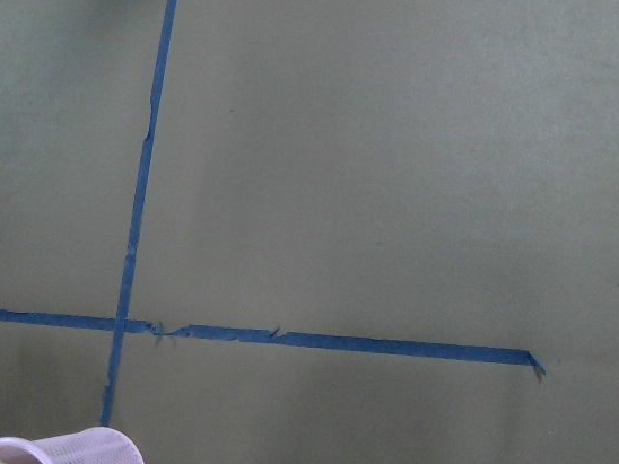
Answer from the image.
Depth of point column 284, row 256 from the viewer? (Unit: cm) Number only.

40.1

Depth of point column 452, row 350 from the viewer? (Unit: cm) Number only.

35.8

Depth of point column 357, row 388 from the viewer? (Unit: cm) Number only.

36.5

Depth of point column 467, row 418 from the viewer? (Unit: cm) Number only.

34.6

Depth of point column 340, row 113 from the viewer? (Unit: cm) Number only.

42.0

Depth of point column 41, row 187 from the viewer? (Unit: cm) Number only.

46.6

